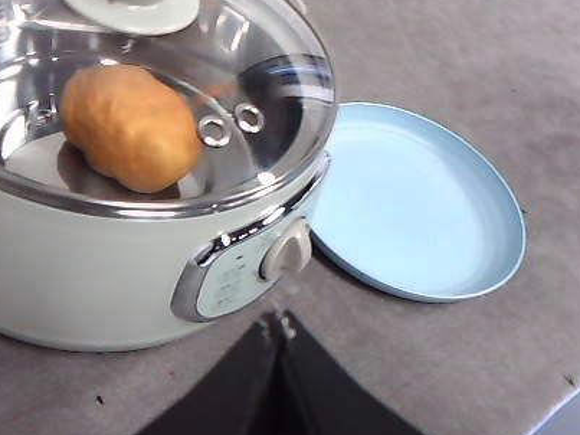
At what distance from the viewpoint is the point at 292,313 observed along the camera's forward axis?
1.410ft

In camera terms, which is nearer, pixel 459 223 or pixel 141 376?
pixel 141 376

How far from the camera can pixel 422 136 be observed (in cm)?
57.8

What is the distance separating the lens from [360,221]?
0.50 metres

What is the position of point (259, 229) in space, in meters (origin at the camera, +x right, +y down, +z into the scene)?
(-0.015, 0.006, 0.314)

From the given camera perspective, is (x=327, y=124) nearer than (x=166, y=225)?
No

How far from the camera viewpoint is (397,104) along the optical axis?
62.1cm

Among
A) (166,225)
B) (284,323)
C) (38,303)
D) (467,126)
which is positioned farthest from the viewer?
(467,126)

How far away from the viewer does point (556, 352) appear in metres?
0.48

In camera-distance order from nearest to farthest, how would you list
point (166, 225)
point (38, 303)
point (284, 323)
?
point (284, 323) → point (166, 225) → point (38, 303)

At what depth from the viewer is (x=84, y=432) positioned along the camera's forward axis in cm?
34.4

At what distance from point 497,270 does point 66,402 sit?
12.35 inches

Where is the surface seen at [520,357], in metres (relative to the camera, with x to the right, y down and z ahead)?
(0.160, 0.098, 0.463)

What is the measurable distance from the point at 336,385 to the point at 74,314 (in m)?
0.24

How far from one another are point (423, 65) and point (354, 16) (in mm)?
95

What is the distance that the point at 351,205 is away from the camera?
1.656ft

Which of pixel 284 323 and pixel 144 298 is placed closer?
pixel 284 323

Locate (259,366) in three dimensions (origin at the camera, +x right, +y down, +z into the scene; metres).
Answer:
(-0.005, 0.024, 0.105)

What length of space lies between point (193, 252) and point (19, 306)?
0.301 feet

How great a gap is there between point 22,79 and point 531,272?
399 millimetres

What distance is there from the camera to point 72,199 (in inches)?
10.42

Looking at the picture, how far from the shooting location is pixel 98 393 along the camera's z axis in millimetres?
359

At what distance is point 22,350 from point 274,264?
150 mm
